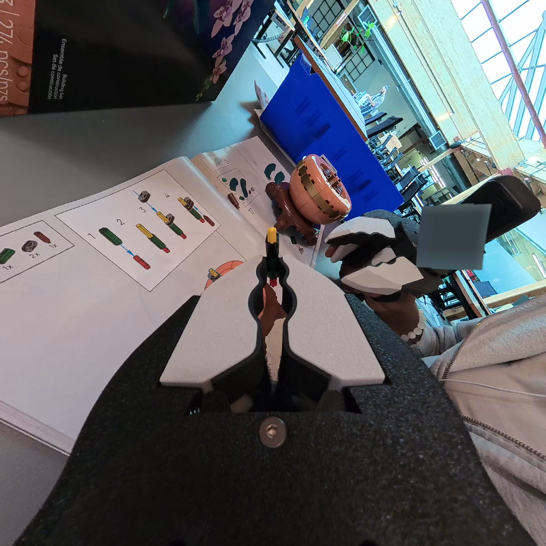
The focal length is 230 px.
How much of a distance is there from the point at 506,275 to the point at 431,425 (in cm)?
625.5

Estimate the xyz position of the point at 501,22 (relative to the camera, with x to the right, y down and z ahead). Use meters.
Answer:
(4.261, -4.669, 4.266)

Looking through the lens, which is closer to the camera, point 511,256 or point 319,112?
point 319,112

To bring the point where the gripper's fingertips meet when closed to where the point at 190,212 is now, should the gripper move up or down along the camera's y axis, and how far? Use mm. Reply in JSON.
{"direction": "up", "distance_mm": 38}

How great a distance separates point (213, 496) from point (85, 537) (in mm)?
20

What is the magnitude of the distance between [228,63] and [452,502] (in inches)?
14.24

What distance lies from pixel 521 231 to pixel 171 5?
721.4 cm

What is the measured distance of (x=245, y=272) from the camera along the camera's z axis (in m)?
0.111

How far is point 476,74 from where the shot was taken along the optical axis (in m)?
4.759

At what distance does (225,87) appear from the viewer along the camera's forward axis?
36.6cm

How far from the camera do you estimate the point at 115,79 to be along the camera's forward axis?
0.156 m

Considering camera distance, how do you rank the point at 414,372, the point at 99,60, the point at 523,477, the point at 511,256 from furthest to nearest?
the point at 511,256
the point at 523,477
the point at 99,60
the point at 414,372

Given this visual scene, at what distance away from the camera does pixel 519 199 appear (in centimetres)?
18.5

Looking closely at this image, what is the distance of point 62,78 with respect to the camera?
0.423ft

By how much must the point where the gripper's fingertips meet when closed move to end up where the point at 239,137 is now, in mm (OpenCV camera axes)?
(-46, -178, 172)

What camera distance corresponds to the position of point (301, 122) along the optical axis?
367 mm

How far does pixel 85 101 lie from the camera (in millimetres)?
151

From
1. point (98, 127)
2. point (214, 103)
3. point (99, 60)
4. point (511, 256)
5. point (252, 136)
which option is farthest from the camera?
point (511, 256)

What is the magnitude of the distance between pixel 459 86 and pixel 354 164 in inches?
277.94

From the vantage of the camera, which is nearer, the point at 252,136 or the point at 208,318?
the point at 208,318

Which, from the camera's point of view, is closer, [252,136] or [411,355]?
[411,355]

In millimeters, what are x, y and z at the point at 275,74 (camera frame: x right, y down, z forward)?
(41, -3357, 3872)

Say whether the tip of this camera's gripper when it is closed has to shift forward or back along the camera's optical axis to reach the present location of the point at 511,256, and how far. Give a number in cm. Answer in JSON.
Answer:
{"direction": "forward", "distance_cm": 457.6}

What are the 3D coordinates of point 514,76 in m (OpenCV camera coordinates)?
(4.820, -3.928, 4.576)

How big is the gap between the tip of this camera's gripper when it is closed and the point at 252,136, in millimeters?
288

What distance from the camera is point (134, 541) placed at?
0.121 feet

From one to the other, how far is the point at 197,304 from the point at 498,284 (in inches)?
240.45
